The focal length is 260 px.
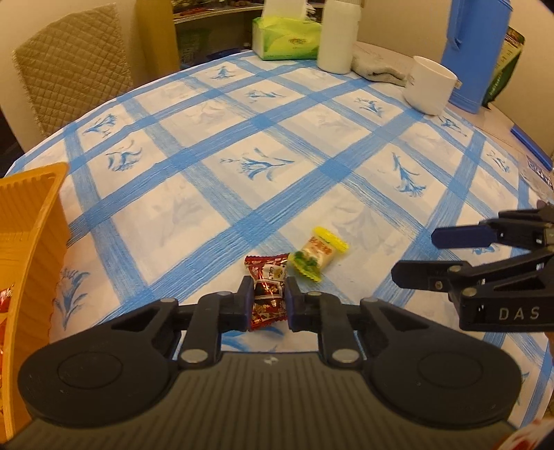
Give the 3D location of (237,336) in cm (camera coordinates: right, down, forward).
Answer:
(-2.2, 8.0, 16.3)

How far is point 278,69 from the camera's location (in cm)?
42.1

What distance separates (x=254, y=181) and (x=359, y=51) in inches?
17.05

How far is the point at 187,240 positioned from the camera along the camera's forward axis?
0.206 metres

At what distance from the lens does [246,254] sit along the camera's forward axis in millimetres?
201

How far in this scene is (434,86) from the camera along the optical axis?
0.312 m

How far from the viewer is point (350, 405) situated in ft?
0.138

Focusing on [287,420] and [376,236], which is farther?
[376,236]

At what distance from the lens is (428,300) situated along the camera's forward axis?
17.8 cm

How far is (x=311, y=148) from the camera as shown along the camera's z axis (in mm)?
281

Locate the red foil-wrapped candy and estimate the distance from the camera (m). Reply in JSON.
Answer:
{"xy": [267, 294], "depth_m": 0.149}

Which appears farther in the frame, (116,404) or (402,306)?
(402,306)

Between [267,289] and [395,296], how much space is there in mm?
108

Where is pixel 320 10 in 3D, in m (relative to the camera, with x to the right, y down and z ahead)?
(0.257, -1.066, 0.983)

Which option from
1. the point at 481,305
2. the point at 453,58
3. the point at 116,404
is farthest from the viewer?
the point at 453,58

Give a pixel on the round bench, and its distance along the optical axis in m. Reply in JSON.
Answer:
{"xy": [215, 194], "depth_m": 0.236}

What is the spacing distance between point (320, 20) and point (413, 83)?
42.23 inches

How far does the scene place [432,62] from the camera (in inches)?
12.89

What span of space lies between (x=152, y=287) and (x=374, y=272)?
17.7 centimetres

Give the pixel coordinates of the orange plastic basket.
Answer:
(31, 222)
